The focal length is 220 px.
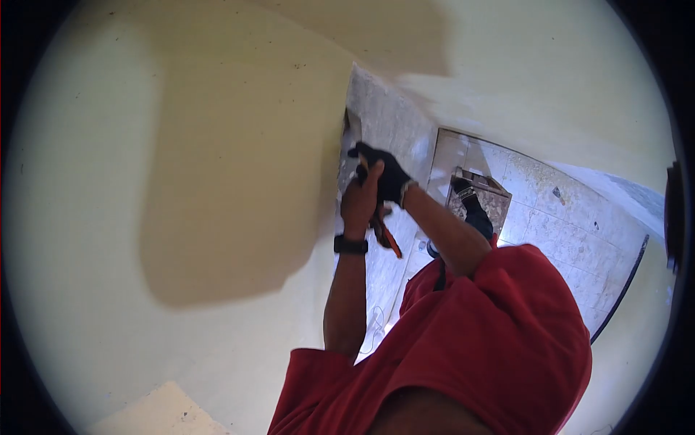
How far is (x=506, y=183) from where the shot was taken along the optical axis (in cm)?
152.8

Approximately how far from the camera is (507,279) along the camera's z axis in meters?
0.195

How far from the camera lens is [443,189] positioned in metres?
1.872

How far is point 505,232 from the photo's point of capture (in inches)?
64.51

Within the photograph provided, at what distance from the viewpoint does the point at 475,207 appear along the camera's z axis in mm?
1017

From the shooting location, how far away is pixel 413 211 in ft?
1.273

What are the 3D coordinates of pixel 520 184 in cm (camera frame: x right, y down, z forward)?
(153.5, -29.0, 145.3)

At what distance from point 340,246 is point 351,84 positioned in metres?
0.337

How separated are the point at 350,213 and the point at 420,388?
0.966 ft

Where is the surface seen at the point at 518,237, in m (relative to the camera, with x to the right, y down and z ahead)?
(1.584, 0.174, 1.545)

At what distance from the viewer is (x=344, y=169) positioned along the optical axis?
49.5 cm

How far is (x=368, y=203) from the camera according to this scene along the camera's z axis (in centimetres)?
38.4

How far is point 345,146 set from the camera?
0.464m

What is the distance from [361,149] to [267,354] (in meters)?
0.540

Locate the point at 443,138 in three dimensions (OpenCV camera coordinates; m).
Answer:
(0.850, -0.680, 1.663)
